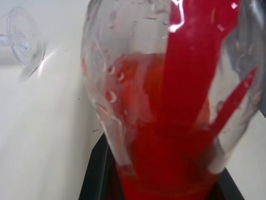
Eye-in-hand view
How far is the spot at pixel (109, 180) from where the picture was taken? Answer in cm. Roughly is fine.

Depth: 6 cm.

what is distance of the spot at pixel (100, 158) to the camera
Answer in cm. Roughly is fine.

The depth is 7 cm.

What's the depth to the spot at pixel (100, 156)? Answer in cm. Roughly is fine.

About 7 cm.

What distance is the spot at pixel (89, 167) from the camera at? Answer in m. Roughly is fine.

Depth: 0.06 m.

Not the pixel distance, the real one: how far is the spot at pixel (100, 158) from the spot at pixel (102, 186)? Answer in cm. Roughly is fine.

1 cm

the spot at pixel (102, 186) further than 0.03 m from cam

Yes.

